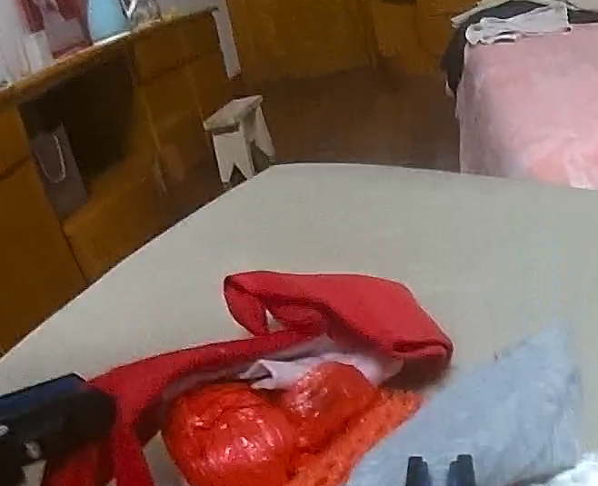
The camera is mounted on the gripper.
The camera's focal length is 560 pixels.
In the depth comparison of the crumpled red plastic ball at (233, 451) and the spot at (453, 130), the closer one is the crumpled red plastic ball at (233, 451).
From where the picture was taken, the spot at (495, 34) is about 1.37 m away.
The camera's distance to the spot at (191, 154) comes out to 2.19 m.
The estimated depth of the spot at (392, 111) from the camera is 2.68 m.
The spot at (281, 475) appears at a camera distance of 0.19 m.
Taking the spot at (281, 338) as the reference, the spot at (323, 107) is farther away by 2.78 m.
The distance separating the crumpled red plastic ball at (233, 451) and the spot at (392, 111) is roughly 2.64 m.
